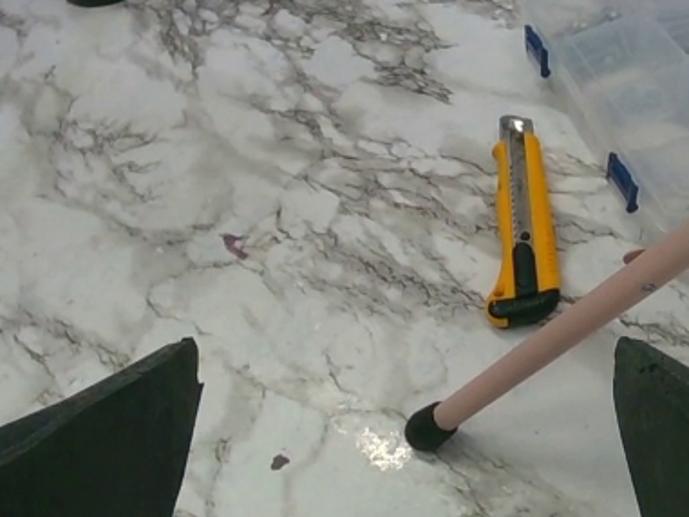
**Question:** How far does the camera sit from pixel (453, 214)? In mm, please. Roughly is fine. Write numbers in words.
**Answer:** Four hundred twenty-three millimetres.

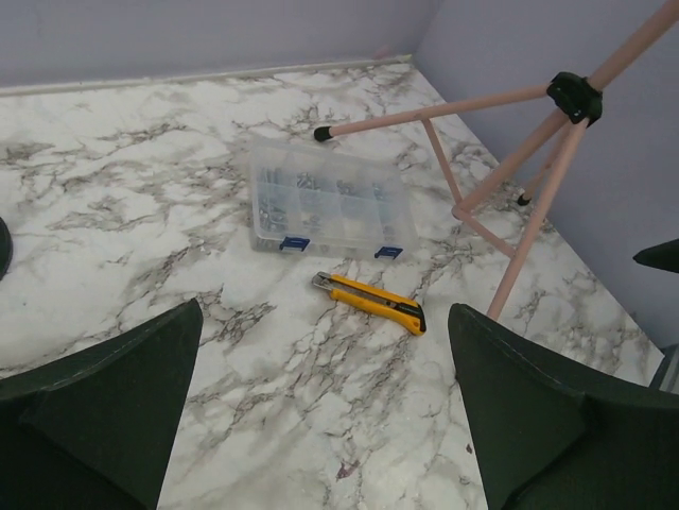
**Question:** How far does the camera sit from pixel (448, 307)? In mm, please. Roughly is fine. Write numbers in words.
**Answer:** Five hundred thirty-four millimetres.

